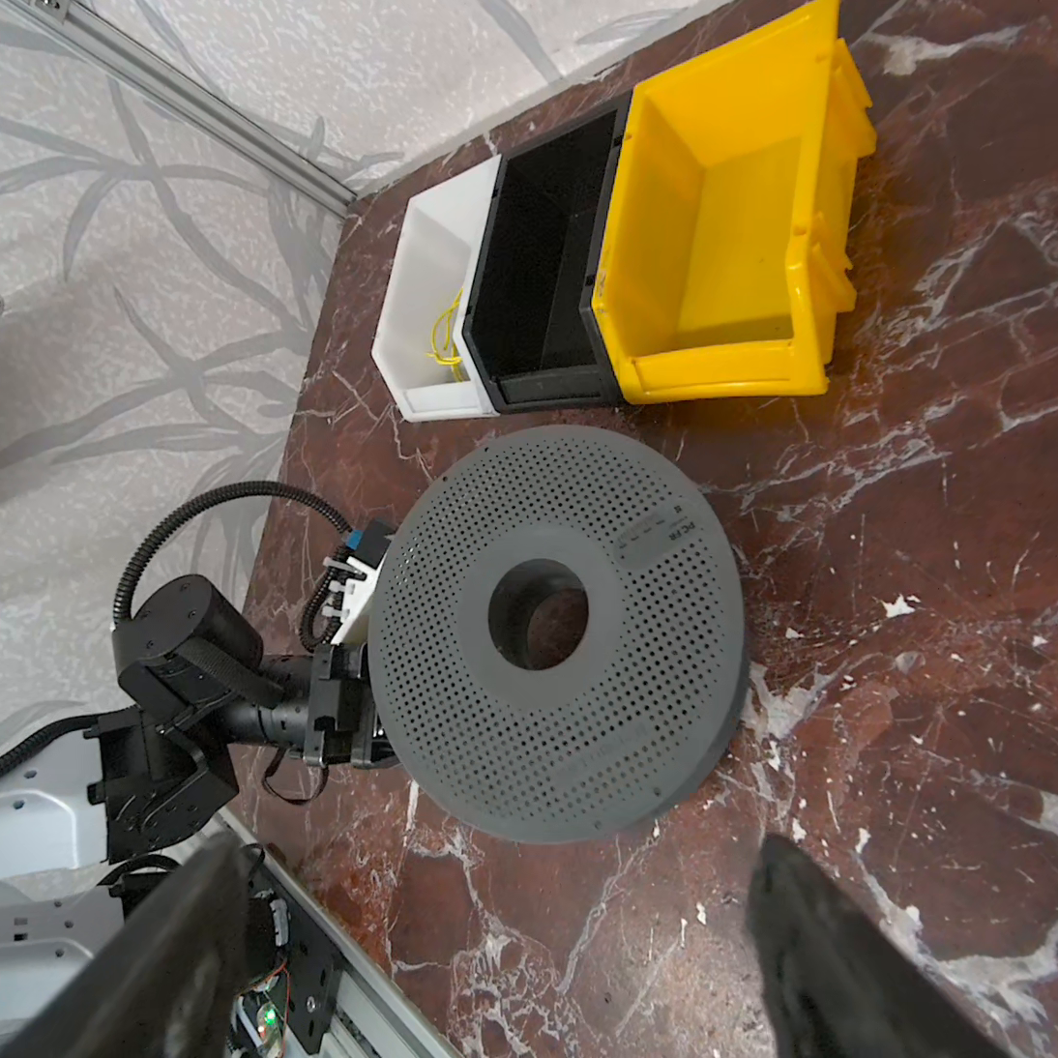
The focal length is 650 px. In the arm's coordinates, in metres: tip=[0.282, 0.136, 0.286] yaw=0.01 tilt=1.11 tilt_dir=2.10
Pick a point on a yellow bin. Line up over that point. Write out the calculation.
Yellow bin: pixel (720, 283)
Where the gripper would land: (950, 819)
Offset right in the image: about -0.049 m
Offset up in the image: about 0.291 m
Image right, in the arm's axes = (cos(yaw), sin(yaw)) = (cos(0.01), sin(0.01)) = (1.000, 0.010)
Image up, in the arm's axes = (-sin(yaw), cos(yaw)) = (-0.010, 1.000)
Move = offset right * image right + offset up * image up = -0.049 * (1.000, 0.010) + 0.291 * (-0.010, 1.000) = (-0.052, 0.291) m
Goal = tip + move = (0.282, 0.136) + (-0.052, 0.291) = (0.230, 0.427) m
Length of the move = sqrt((-0.052)^2 + 0.291^2) = 0.296 m
Lined up before moving (within 0.02 m)? 0.296 >= 0.02, so no
